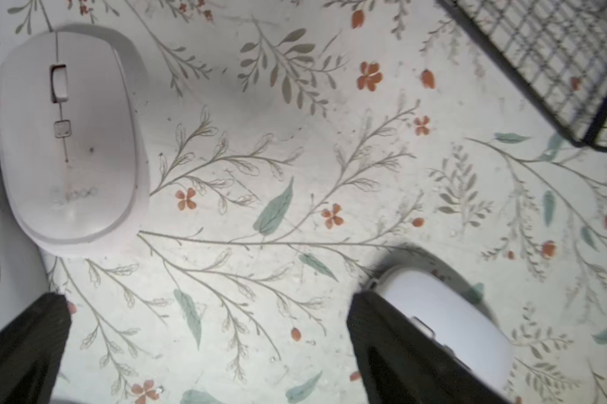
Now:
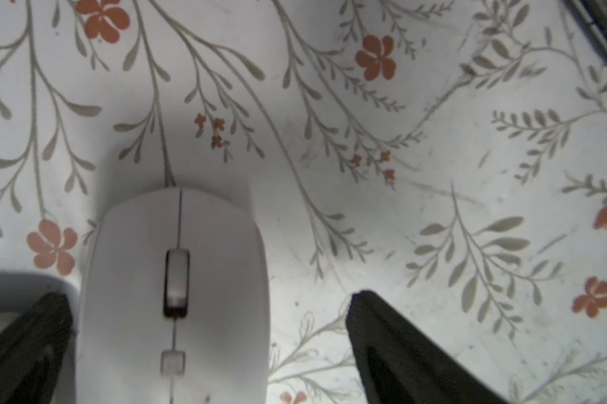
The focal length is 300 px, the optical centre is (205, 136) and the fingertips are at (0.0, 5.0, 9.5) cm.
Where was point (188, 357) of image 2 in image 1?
[72, 123]
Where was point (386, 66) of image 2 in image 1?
out of view
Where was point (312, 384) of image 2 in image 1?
[196, 180]
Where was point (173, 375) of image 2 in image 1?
[64, 136]
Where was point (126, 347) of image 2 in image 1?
[28, 125]
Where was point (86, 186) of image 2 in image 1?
out of view
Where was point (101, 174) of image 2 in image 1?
[4, 47]
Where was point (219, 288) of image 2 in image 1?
[88, 81]
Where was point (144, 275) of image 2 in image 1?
[36, 83]
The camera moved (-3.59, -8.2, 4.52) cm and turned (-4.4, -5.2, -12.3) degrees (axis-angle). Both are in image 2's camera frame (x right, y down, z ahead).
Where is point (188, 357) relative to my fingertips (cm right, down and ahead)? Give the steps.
In image 1: (72, 123)
Lens distortion: small
With the camera's turn undone = (72, 123) rotated by (4.4, 5.2, 12.3) degrees = (110, 76)
Parallax in y = 76 - 357 = -281 px
Pixels from centre = 76 - 136 = -60 px
Depth = (focal length × move down - pixels from centre × move ahead) / parallax = (300 × (-8.2) - (-60) × 4.52) / (-281) = (-2460 - (-271.2)) / (-281) = -2188.8 / (-281) = 7.8 cm
Right of the camera ≈ -0.4 cm
Down from the camera ≈ 5.4 cm
Offset = (right, down, depth) - fingertips = (-0.4, 5.4, 7.8) - (0.0, 5.0, 9.5) = (-0.4, 0.4, -1.7) cm
Is that point where the fingertips would close? yes
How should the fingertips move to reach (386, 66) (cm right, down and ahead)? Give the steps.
In image 1: out of view, so can't triangulate
Depth ≈ 10.0 cm
Right of the camera = (x - centre x) × depth / focal length = (386 - 205) × 10.0 / 300 = 6.0 cm
Down from the camera = (y - centre y) × depth / focal length = (66 - 136) × 10.0 / 300 = -2.3 cm
Offset = (right, down, depth) - fingertips = (6.0, -2.3, 10.0) - (0.0, 5.0, 9.5) = (6.0, -7.3, 0.5) cm
Is that point where the fingertips would close? no
